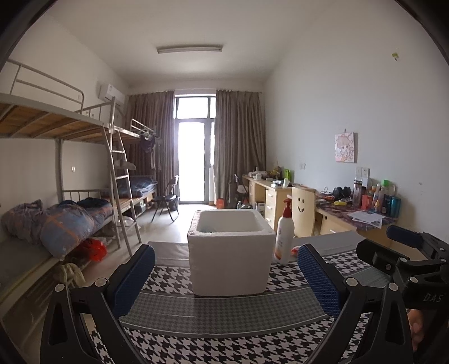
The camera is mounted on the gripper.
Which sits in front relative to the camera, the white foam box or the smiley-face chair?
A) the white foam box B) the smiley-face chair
A)
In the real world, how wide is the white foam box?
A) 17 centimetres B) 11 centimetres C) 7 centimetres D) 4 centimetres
A)
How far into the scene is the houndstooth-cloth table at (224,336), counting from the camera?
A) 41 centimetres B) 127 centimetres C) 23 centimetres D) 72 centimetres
C)
